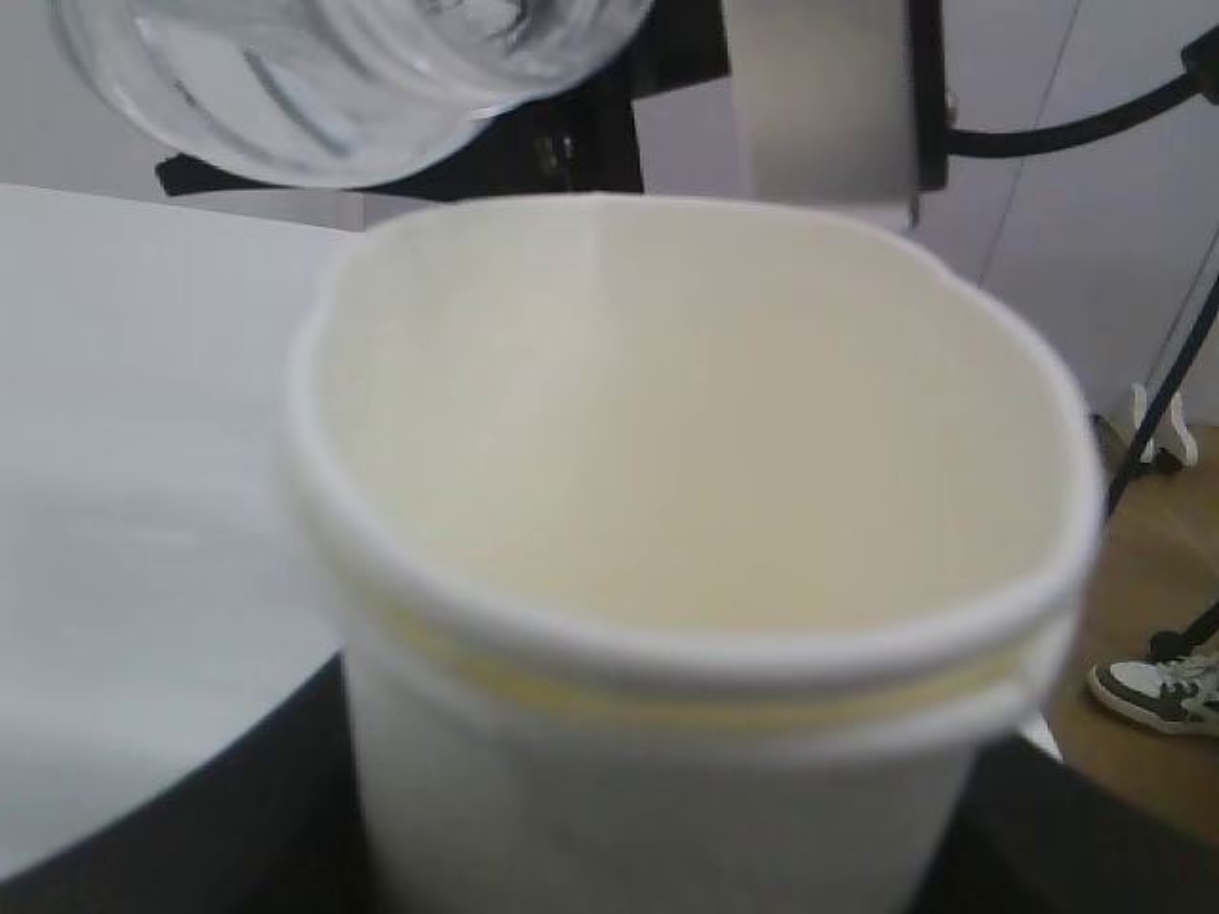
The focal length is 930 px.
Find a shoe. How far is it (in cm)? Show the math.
Position in the image: (1170, 695)
Edge pixels: (1153, 665), (1153, 728)
Size in the image = 728 - 665 = 63 px
Real size ~ 9.4 cm
Depth = focal length * real size / size in the image = 930 * 9.4 / 63 = 138.8 cm
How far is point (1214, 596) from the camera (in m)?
1.58
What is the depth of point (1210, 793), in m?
1.21
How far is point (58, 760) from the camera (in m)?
0.20
